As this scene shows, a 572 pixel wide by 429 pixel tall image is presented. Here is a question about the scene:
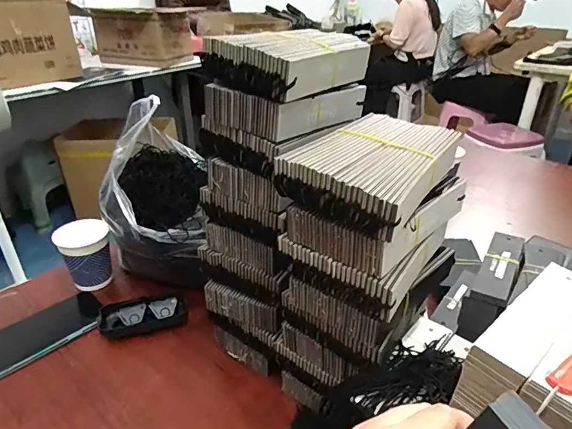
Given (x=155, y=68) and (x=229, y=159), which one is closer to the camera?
(x=229, y=159)

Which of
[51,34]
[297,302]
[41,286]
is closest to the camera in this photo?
[297,302]

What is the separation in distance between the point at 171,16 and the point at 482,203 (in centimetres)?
182.0

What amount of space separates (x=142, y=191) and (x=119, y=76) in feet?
4.810

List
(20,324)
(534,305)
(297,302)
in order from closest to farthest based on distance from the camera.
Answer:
(534,305)
(297,302)
(20,324)

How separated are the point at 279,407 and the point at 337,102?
1.072 ft

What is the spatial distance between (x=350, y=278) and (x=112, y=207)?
357 millimetres

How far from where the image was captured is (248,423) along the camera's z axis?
440mm

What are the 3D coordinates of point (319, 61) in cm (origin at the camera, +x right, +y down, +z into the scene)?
(2.8, -13.0, 35.8)

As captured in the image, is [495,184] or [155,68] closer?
[495,184]

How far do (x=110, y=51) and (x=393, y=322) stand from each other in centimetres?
212.9

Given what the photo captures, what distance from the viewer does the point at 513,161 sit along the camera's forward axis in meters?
1.063

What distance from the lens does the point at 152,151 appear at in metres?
0.636

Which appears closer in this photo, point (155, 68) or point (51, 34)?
point (51, 34)

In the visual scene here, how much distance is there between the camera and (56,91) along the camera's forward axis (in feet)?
5.577

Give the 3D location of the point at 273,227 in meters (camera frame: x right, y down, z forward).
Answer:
(-0.012, 0.013, 0.402)

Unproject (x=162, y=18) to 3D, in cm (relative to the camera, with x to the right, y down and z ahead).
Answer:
(-59.0, -93.9, 203.0)

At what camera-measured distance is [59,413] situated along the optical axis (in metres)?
0.432

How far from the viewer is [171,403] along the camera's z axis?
1.488ft

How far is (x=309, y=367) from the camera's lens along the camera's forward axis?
424 millimetres

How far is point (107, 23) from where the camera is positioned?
1976 millimetres

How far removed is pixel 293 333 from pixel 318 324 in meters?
0.044

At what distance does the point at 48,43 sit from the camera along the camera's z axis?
65.99 inches
